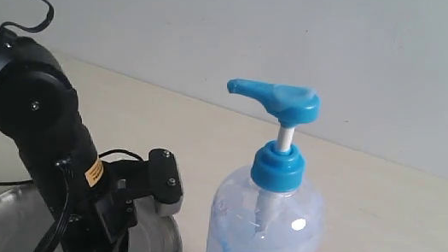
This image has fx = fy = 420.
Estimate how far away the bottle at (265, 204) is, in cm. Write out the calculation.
True size ≈ 8.2 cm
Edges: (214, 198), (323, 212)
Size in pixels = √((323 - 214)² + (212 - 198)²) = 110 px
Distance = focal length × true size / size in pixels = 420 × 8.2 / 110 = 31.3 cm
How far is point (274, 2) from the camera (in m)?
0.613
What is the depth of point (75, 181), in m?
0.331
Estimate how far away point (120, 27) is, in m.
0.773
